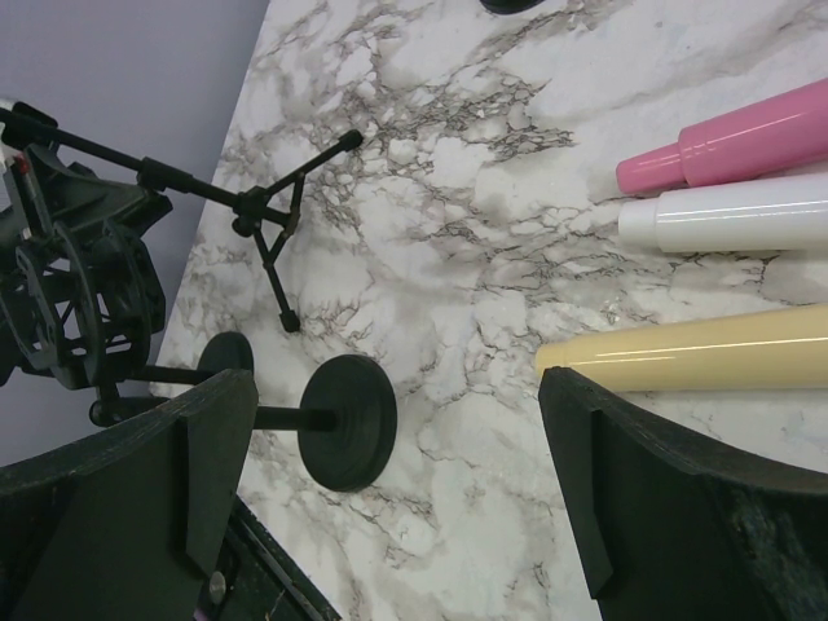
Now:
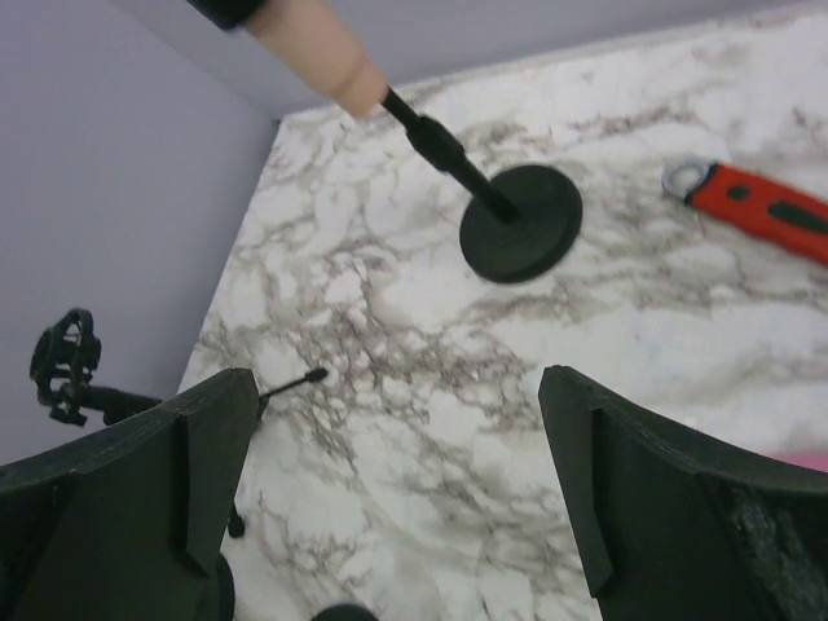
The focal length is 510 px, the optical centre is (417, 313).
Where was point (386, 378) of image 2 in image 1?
[392, 141]
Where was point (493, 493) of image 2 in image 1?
[493, 222]
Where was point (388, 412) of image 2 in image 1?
[394, 172]
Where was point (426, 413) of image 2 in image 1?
[430, 163]
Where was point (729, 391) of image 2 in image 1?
[761, 51]
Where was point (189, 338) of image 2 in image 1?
[213, 158]
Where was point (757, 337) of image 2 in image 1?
out of view
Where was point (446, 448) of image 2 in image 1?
[449, 192]
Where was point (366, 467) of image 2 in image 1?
[371, 230]
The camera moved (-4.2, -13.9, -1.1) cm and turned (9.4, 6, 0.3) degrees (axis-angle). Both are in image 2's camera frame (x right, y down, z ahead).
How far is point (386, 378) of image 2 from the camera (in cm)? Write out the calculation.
Same point in image 1: (392, 141)
Lens distortion: small
Corrected for the turn = (392, 141) rotated by (-9.4, -6, -0.3) degrees = (339, 229)
Parallax in y = 229 − 378 = -149 px
Pixels from centre = 229 − 313 = -84 px
Depth = (focal length × move down − pixels from centre × move ahead) ÷ parallax = (510 × (-13.9) − (-84) × (-1.1)) ÷ (-149) = (-7089 − 92.4) ÷ (-149) = -7181.4 ÷ (-149) = 48.2 cm
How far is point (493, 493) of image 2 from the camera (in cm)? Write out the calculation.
Same point in image 1: (493, 222)
Lens distortion: small
Corrected for the turn = (493, 222) rotated by (-9.4, -6, -0.3) degrees = (438, 307)
Parallax in y = 307 − 493 = -186 px
Pixels from centre = 307 − 313 = -6 px
Depth = (focal length × move down − pixels from centre × move ahead) ÷ parallax = (510 × (-13.9) − (-6) × (-1.1)) ÷ (-186) = (-7089 − 6.6) ÷ (-186) = -7095.6 ÷ (-186) = 38.1 cm
